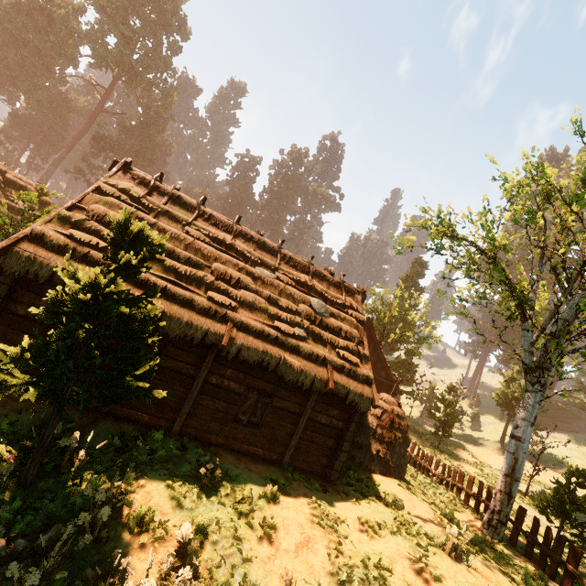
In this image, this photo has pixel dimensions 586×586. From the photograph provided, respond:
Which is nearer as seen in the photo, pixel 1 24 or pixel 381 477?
pixel 381 477

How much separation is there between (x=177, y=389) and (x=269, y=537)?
4.78 meters

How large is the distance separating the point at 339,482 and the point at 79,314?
33.7 ft

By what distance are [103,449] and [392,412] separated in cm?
1084

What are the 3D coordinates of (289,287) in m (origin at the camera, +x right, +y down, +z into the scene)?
(-0.14, -0.25, 12.51)

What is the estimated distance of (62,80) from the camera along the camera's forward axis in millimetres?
51125

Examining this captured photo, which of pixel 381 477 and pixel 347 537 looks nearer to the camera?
pixel 347 537

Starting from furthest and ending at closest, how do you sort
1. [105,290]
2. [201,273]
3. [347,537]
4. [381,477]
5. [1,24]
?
1. [1,24]
2. [381,477]
3. [201,273]
4. [347,537]
5. [105,290]

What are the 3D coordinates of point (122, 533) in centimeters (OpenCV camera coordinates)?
(-367, 516, 629)

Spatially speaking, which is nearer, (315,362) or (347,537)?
(347,537)

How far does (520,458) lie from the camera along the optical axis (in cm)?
1077

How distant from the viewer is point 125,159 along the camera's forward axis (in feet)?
38.9

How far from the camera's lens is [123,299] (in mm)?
6086

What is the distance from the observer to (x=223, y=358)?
9734mm

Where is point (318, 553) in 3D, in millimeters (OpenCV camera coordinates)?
(617, 6387, 7184)

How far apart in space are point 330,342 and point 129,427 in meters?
7.37

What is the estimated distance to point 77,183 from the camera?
74.8m

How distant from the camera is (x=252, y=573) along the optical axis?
6.36 m

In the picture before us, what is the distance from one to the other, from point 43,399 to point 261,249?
907 centimetres

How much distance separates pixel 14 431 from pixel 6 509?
1.95 metres

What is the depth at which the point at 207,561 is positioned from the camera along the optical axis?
626 cm

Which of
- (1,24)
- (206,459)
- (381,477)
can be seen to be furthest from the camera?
(1,24)

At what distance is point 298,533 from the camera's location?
25.0 ft
